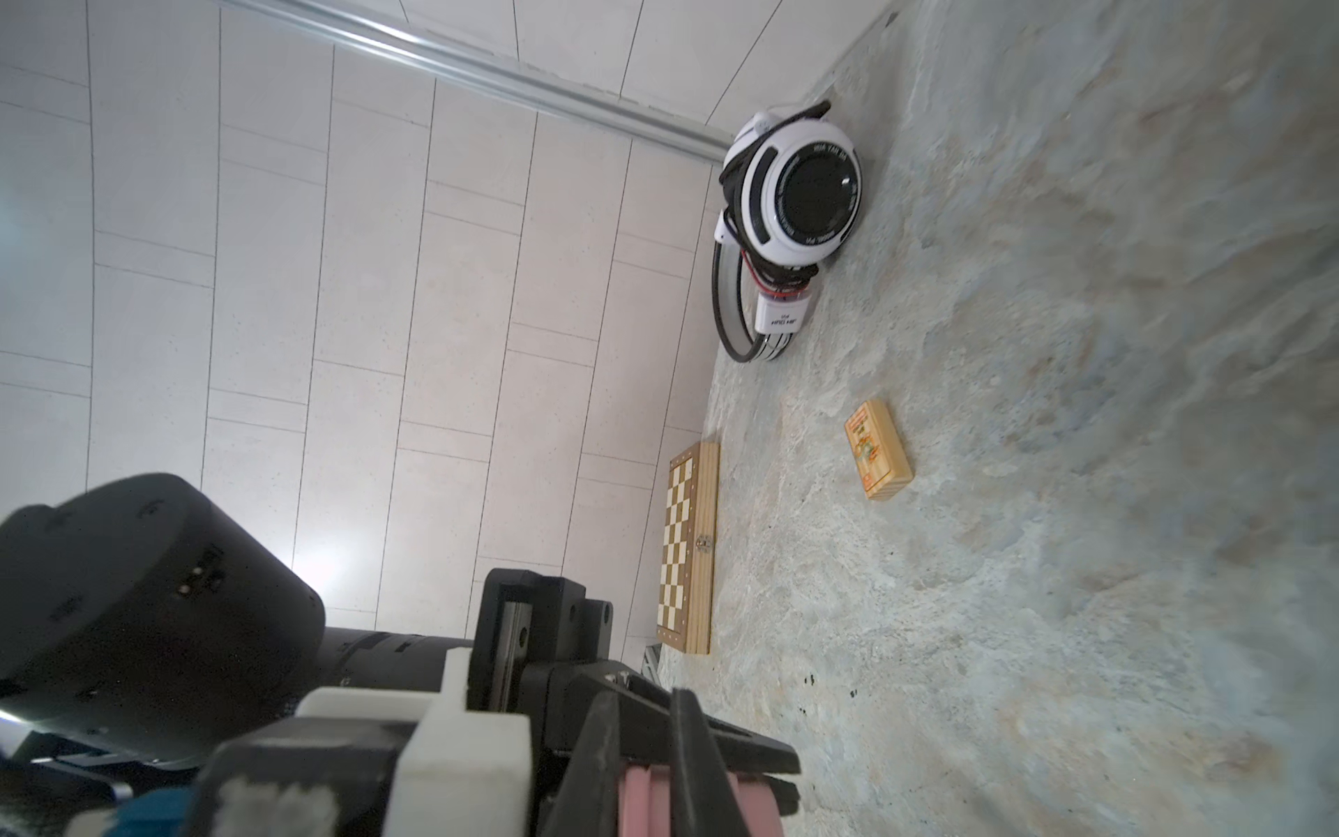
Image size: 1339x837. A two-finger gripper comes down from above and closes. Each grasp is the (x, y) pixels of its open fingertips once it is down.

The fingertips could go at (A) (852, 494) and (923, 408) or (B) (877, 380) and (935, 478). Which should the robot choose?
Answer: A

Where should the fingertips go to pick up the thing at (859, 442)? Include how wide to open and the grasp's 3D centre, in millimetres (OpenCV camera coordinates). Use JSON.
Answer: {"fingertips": [[846, 469], [927, 428]], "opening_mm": 75, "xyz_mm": [159, 1, 314]}

